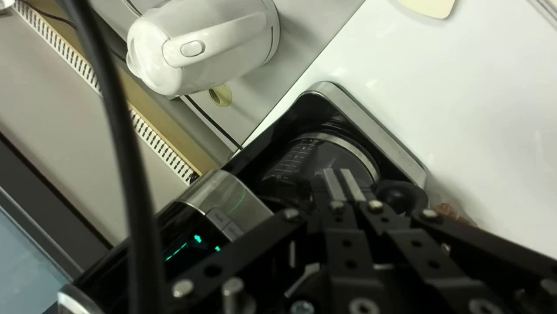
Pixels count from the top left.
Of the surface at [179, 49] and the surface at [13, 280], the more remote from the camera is the surface at [13, 280].
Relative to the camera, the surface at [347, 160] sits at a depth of 360 millimetres.
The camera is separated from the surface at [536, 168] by 360 millimetres.
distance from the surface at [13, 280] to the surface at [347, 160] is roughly 591 millimetres
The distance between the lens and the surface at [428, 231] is 115 millimetres.
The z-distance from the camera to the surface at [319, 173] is 337 millimetres.
